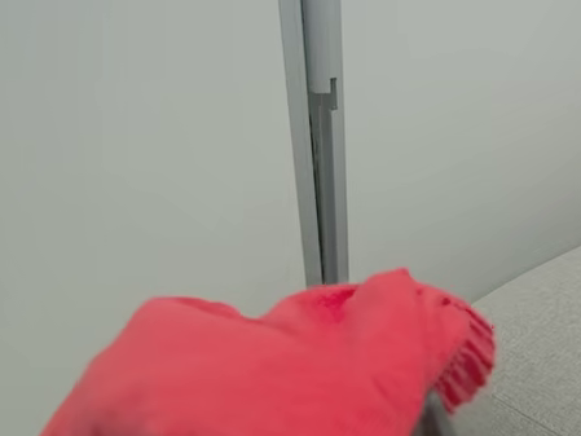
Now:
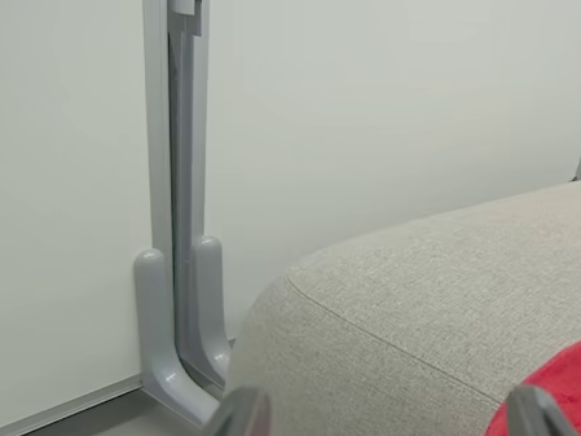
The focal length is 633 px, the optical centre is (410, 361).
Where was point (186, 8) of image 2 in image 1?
[323, 87]
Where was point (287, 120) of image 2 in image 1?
[417, 164]
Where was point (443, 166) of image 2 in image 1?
[567, 169]
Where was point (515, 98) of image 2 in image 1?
out of view
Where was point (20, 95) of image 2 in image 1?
[195, 198]
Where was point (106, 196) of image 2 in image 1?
[268, 265]
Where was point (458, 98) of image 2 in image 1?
[580, 103]
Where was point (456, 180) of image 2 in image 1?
out of view
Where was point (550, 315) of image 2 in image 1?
out of view
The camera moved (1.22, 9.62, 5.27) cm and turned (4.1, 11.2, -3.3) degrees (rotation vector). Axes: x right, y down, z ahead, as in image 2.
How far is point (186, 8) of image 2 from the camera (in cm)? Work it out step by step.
In image 1: (323, 87)
Lens distortion: too large to triangulate
Estimated depth ≈ 62.6 cm
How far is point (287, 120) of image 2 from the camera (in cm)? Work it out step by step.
In image 1: (417, 164)
Lens distortion: small
Corrected for the turn = (417, 164) rotated by (-4.1, -11.2, 3.3) degrees = (303, 207)
Disparity in y = 207 - 120 = 87 px
Pixels from centre = 207 - 361 = -154 px
Depth = (focal length * move down - pixels from centre * move ahead) / disparity = (633 * 9.62 - (-154) * 5.27) / 87 = (6089.46 - (-811.58)) / 87 = 6901.04 / 87 = 79.3 cm
